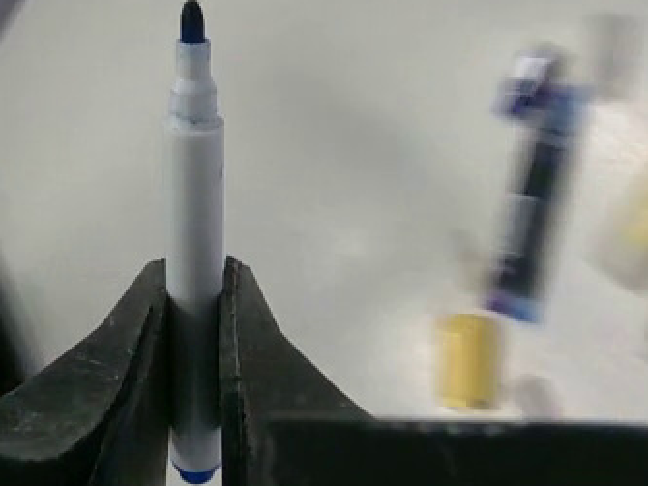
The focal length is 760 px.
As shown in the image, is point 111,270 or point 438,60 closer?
point 438,60

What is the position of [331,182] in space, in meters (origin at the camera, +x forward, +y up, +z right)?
(0.457, 0.036, 0.004)

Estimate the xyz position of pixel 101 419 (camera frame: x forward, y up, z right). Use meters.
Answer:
(0.078, -0.018, -0.023)

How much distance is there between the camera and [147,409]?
0.102 m

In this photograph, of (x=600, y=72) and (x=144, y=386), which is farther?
(x=600, y=72)

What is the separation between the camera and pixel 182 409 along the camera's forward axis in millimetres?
129

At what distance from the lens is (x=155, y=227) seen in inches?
21.12

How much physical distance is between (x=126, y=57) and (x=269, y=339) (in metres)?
0.534

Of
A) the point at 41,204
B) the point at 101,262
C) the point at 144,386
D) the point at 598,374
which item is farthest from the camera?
the point at 41,204

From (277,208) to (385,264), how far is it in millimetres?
86

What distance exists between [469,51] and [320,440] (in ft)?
1.333

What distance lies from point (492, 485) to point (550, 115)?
1.229ft

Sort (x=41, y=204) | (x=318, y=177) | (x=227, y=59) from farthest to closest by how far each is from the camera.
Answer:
(x=41, y=204)
(x=227, y=59)
(x=318, y=177)

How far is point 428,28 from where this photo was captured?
43.7 centimetres

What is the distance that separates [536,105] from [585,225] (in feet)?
0.216

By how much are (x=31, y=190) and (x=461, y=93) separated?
394mm

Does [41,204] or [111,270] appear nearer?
[111,270]

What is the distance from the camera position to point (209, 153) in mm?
109

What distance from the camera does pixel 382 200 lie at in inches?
17.17

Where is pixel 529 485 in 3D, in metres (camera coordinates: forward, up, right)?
(0.035, -0.010, 0.009)

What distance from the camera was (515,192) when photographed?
39.3 cm

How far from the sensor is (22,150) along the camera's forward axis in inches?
25.79

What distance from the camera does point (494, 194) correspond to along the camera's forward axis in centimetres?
39.9
